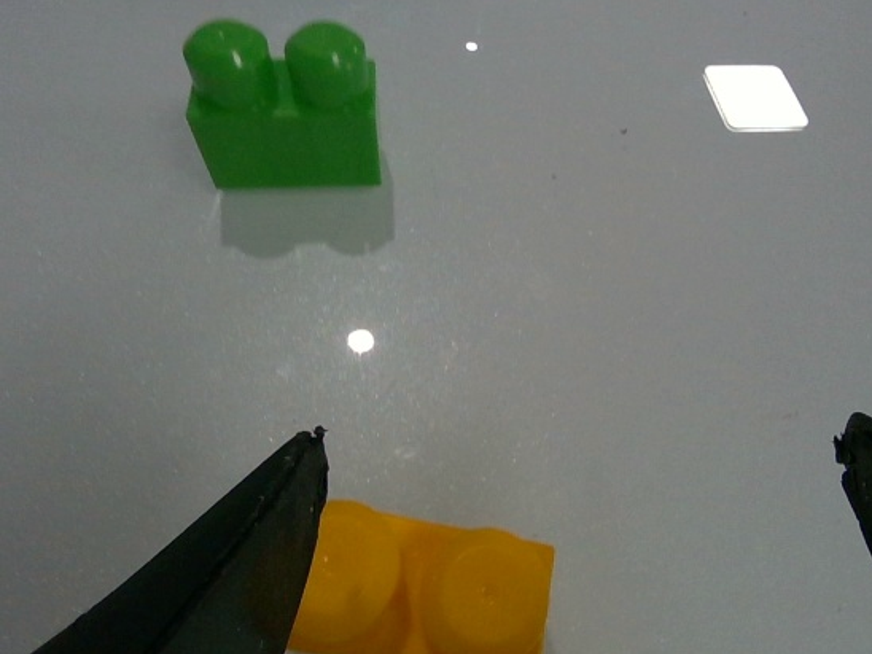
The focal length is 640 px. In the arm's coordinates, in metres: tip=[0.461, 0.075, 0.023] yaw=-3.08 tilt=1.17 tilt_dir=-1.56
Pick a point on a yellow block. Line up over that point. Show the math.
Yellow block: at (422, 597)
Where the gripper would land: (490, 572)
Error right in the image: about -0.020 m
Error up in the image: about -0.018 m
Image right, in the arm's axes = (cos(yaw), sin(yaw)) = (cos(-3.08), sin(-3.08)) = (-0.998, -0.062)
Image up, in the arm's axes = (-sin(yaw), cos(yaw)) = (0.062, -0.998)
Move = error right * image right + error up * image up = -0.020 * (-0.998, -0.062) + (-0.018) * (0.062, -0.998) = (0.019, 0.019) m
Target = tip + move = (0.461, 0.075) + (0.019, 0.019) = (0.480, 0.094) m
Distance to move = sqrt(0.019^2 + 0.019^2) = 0.027 m
Lined up before moving (within 0.02 m)? 0.027 >= 0.02, so no
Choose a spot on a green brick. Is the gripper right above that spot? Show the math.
Green brick: at (284, 110)
Where the gripper would land: (490, 572)
Error right in the image: about -0.081 m
Error up in the image: about 0.135 m
Image right, in the arm's axes = (cos(yaw), sin(yaw)) = (cos(-3.08), sin(-3.08)) = (-0.998, -0.062)
Image up, in the arm's axes = (-sin(yaw), cos(yaw)) = (0.062, -0.998)
Move = error right * image right + error up * image up = -0.081 * (-0.998, -0.062) + 0.135 * (0.062, -0.998) = (0.089, -0.130) m
Target = tip + move = (0.461, 0.075) + (0.089, -0.130) = (0.550, -0.055) m
Distance to move = sqrt(0.089^2 + (-0.130)^2) = 0.158 m
Lined up (within 0.02 m)? 0.158 >= 0.02, so no
